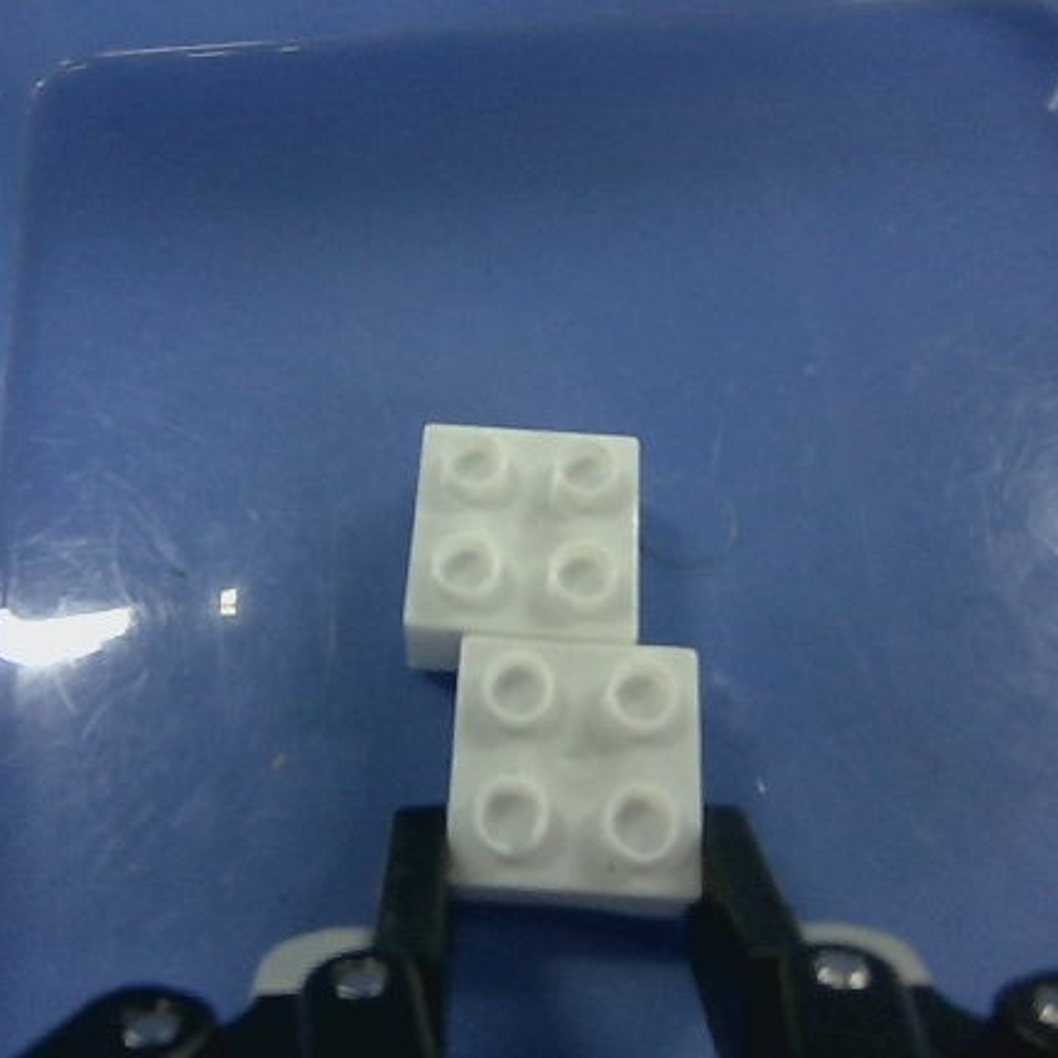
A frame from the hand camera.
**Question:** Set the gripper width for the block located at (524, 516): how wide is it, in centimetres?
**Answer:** about 3.2 cm

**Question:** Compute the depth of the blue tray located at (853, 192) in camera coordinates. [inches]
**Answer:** about 8.5 in

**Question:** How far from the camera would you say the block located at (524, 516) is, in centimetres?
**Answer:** about 16.2 cm

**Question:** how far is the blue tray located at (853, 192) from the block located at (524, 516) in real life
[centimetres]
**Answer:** about 10.4 cm

